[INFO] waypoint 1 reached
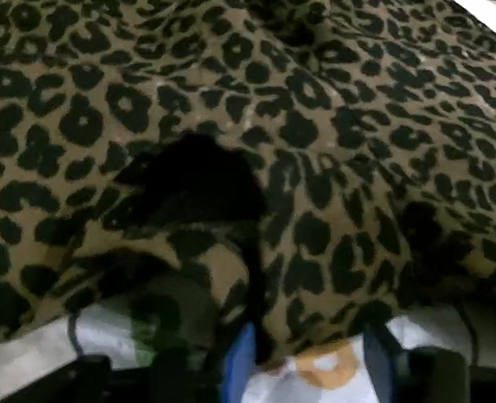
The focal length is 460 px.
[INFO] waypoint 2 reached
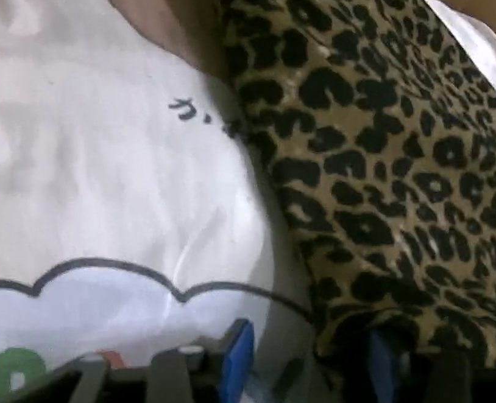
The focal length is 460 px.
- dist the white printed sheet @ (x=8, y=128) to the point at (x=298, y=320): 13.7 centimeters
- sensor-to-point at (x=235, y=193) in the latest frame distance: 19.1 centimeters
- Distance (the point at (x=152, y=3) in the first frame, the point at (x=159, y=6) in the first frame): 0.6 centimeters
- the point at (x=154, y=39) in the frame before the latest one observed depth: 26.2 centimeters
